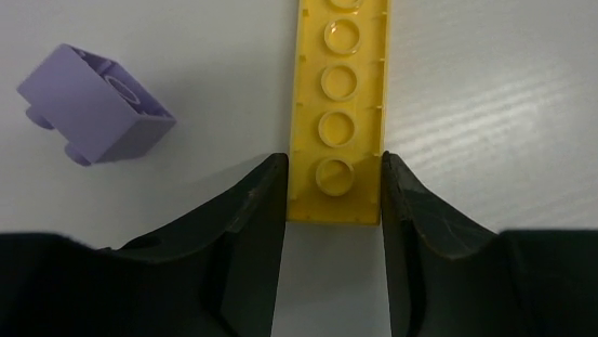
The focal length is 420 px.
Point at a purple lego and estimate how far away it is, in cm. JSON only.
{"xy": [80, 93], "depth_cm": 11.9}
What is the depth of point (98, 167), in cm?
14.8
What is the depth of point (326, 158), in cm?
13.9
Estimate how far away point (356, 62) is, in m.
0.145
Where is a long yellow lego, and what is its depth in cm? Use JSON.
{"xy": [342, 48], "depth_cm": 14.6}
